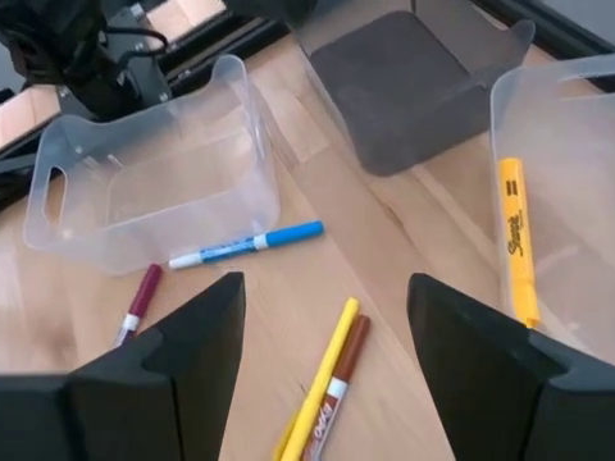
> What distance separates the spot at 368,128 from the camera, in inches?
Depth: 11.3 inches.
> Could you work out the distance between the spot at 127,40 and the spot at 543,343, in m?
I get 0.545 meters.
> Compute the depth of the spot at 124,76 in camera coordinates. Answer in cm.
Estimated at 44.3 centimeters.
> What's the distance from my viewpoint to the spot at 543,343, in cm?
7.1 centimeters from the camera.
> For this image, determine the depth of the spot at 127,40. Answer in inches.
It's about 19.1 inches away.
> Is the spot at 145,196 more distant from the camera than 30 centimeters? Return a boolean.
true
